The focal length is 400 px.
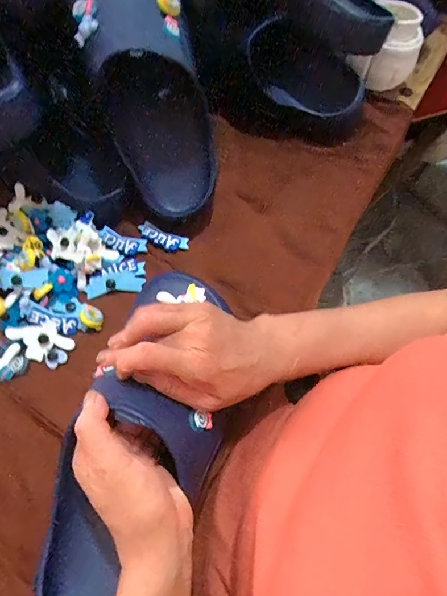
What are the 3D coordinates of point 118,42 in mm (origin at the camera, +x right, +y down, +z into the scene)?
(-98, -238, 370)

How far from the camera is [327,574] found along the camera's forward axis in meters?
0.20

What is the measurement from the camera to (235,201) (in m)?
0.49

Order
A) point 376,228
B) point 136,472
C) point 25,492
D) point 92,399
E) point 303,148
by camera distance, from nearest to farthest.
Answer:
point 136,472 → point 92,399 → point 25,492 → point 303,148 → point 376,228

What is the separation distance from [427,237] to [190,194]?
992mm

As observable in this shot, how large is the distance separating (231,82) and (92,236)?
37.3 centimetres

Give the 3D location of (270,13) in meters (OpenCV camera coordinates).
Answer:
(0.059, -0.358, 0.501)

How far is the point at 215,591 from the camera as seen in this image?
317 millimetres

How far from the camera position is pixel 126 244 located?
451 millimetres

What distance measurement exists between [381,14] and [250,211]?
0.28m

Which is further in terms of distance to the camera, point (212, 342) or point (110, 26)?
point (110, 26)

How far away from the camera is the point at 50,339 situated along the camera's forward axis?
1.294 ft

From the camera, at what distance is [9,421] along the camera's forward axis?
0.36 m

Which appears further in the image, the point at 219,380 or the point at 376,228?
the point at 376,228

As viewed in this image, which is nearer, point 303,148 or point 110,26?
point 110,26

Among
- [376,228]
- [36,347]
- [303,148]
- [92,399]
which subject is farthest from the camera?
[376,228]

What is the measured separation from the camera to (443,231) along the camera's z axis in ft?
3.94

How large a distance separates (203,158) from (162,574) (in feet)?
1.22

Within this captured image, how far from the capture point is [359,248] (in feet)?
3.98

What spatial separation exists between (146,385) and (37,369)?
6.15 inches

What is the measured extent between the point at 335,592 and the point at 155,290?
0.26 m

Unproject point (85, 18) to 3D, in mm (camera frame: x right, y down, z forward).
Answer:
(-128, -260, 369)

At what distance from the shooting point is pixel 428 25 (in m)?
0.63
